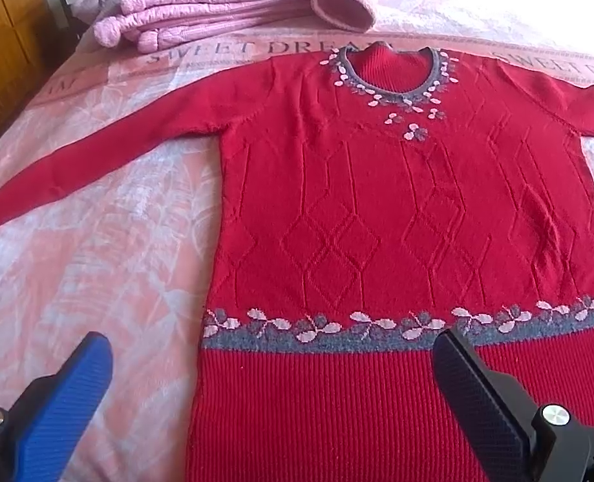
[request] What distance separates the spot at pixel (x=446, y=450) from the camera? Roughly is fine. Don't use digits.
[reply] Twenty-two centimetres.
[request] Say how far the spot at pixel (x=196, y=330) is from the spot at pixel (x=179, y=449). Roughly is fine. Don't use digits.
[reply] Nine centimetres.
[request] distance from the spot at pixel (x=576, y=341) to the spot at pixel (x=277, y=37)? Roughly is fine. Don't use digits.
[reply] Sixty-one centimetres.
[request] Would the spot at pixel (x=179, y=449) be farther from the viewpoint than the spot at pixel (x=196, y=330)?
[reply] No.
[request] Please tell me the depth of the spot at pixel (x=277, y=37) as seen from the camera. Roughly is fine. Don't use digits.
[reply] Sixty centimetres.
